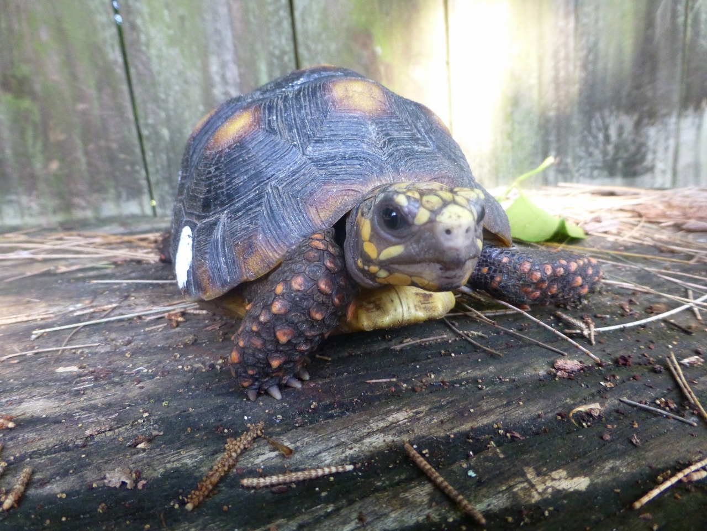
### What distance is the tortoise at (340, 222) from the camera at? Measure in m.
0.190 m

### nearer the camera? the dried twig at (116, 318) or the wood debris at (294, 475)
The wood debris

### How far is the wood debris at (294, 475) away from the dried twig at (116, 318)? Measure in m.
0.140 m

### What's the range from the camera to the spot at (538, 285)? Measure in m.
0.203 m

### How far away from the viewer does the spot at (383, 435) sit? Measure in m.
0.141 m

